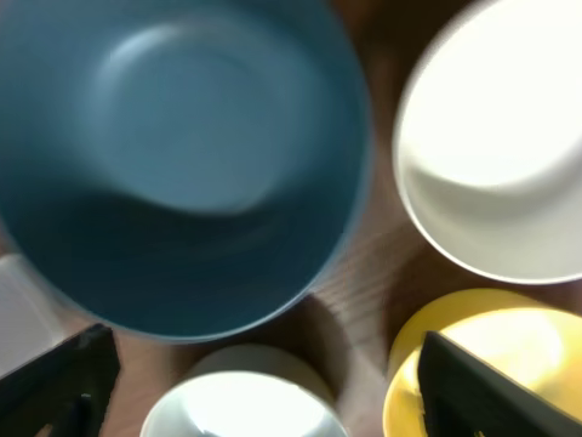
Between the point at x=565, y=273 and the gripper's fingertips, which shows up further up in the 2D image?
the point at x=565, y=273
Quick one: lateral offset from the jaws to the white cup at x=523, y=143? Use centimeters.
right 13.0 cm
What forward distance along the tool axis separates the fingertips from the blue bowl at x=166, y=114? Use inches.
5.7 in
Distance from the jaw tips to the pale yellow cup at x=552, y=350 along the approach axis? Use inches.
3.8 in
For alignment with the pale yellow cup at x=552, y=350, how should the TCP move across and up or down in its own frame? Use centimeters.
right 16.2 cm and down 8.7 cm
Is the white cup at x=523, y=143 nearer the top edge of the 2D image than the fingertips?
yes
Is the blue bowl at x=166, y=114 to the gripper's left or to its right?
left
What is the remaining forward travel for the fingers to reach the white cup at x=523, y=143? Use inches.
4.8 in
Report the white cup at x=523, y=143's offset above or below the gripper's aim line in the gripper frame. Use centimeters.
up 2.3 cm
